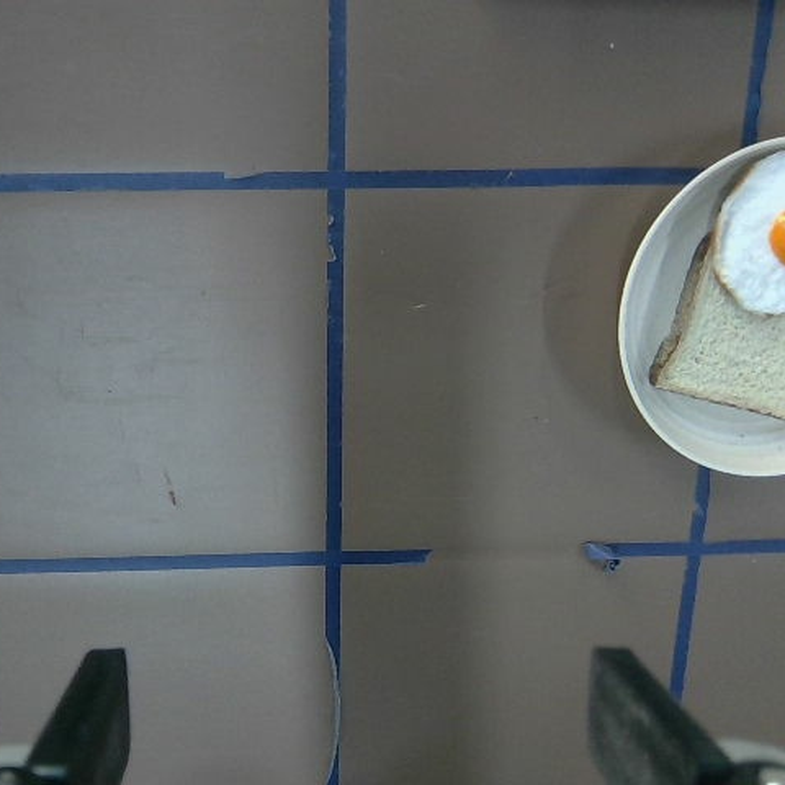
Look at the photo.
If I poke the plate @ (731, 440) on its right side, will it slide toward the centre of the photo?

yes

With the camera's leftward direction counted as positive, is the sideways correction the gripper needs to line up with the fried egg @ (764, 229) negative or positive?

negative

